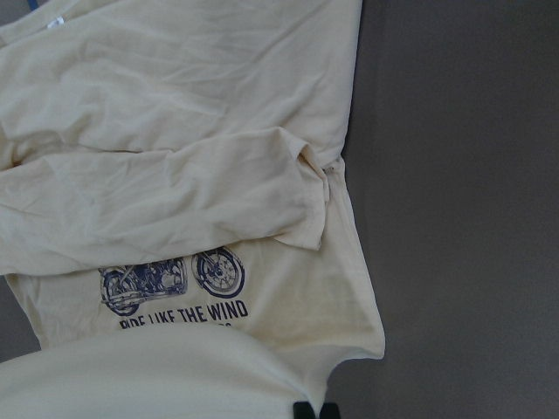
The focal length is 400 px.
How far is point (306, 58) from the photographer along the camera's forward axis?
0.287m

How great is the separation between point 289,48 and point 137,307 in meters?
0.290

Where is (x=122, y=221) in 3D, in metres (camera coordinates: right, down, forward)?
(-0.150, 0.012, 0.384)

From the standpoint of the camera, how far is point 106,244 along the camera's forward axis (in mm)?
398

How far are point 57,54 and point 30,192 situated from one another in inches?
5.89

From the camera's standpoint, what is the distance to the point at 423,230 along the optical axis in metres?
0.292

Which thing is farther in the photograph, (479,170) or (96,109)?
(96,109)

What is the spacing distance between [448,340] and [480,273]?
0.060 metres

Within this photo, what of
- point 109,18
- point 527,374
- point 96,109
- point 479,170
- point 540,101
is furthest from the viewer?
point 96,109

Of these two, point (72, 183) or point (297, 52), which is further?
point (72, 183)

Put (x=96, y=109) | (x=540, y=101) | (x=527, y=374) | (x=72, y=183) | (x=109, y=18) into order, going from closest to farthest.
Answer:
(x=540, y=101) < (x=527, y=374) < (x=109, y=18) < (x=96, y=109) < (x=72, y=183)

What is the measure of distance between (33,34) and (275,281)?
30.7 cm

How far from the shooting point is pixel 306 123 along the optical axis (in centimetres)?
29.9

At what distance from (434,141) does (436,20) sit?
0.076 meters

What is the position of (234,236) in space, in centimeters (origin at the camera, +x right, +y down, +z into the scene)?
(-3.9, 2.4, 34.5)

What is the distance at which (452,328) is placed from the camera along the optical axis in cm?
30.4

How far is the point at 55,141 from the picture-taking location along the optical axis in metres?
0.383

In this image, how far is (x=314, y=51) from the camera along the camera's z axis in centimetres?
28.3

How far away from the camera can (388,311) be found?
1.044 feet

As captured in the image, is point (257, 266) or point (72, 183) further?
point (72, 183)

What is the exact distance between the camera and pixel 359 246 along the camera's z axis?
31.2cm

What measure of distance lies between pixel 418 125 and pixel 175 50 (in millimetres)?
190

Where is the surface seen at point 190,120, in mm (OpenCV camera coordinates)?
(-73, -72, 328)
